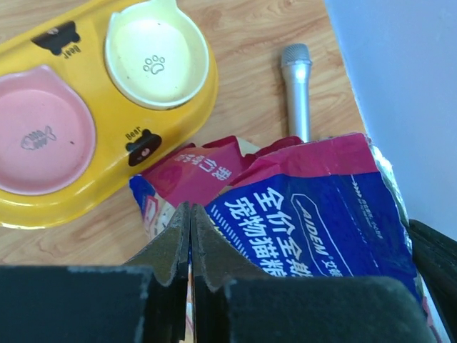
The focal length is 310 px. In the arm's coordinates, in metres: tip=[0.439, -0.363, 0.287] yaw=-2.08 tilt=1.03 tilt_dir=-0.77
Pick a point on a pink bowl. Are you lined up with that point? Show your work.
Pink bowl: at (26, 119)
Where the gripper would land, going straight down: (106, 202)
Gap right in the image ≈ -0.094 m
Gap up in the image ≈ 0.092 m
Image right, in the arm's axes = (cos(yaw), sin(yaw)) = (cos(-2.08), sin(-2.08)) = (-0.487, -0.873)
Image up, in the arm's axes = (-sin(yaw), cos(yaw)) = (0.873, -0.487)
Move = gap right × image right + gap up × image up = -0.094 × (-0.487, -0.873) + 0.092 × (0.873, -0.487) = (0.126, 0.037) m
New position = tip + move = (0.439, -0.363) + (0.126, 0.037) = (0.565, -0.326) m
Length of the move = √(0.126² + 0.037²) = 0.131 m
Lined up (within 0.02 m)? 0.131 ≥ 0.02, so no
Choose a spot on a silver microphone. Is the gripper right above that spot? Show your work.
Silver microphone: at (295, 63)
Where the gripper would land, going straight down: (106, 202)
Gap right in the image ≈ 0.271 m
Gap up in the image ≈ 0.218 m
Image right, in the arm's axes = (cos(yaw), sin(yaw)) = (cos(-2.08), sin(-2.08)) = (-0.487, -0.873)
Image up, in the arm's axes = (-sin(yaw), cos(yaw)) = (0.873, -0.487)
Move = gap right × image right + gap up × image up = 0.271 × (-0.487, -0.873) + 0.218 × (0.873, -0.487) = (0.058, -0.343) m
New position = tip + move = (0.439, -0.363) + (0.058, -0.343) = (0.497, -0.706) m
Length of the move = √(0.058² + (-0.343)²) = 0.348 m
Lined up (within 0.02 m)? 0.348 ≥ 0.02, so no
